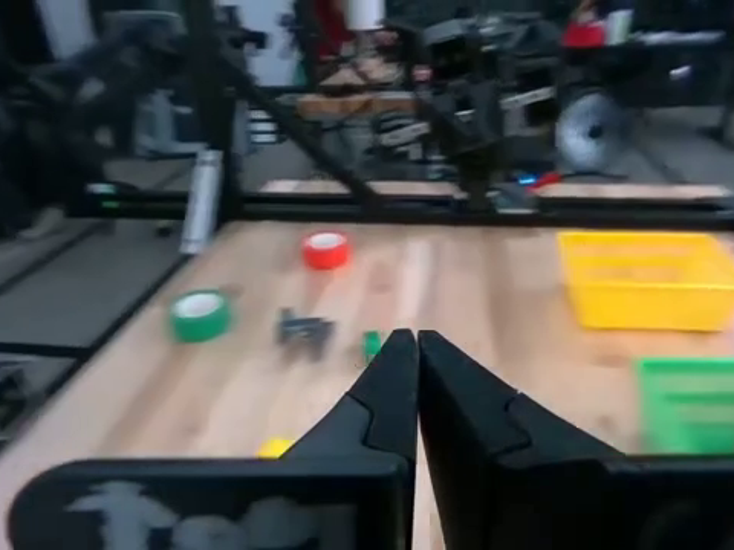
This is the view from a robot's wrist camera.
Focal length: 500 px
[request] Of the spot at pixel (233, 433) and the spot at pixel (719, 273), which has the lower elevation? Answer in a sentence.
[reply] Of the spot at pixel (233, 433) and the spot at pixel (719, 273), the spot at pixel (233, 433) is lower.
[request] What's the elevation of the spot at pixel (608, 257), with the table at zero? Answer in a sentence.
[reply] Relative to the table, the height of the spot at pixel (608, 257) is 0.029 m.
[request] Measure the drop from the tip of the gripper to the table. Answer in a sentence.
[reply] To bring its tips level with the table, the hand must descend 0.215 m.
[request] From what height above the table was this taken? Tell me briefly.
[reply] The camera is 0.284 m above the table.
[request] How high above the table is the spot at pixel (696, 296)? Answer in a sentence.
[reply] Measured up from the table, the spot at pixel (696, 296) is at 0.046 m.
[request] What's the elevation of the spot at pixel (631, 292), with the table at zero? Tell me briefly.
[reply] The spot at pixel (631, 292) is 0.047 m above the table.
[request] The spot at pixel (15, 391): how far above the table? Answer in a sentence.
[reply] Relative to the table, the height of the spot at pixel (15, 391) is 0.033 m.
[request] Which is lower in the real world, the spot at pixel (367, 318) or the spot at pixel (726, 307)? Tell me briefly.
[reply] The one that's lower is the spot at pixel (367, 318).
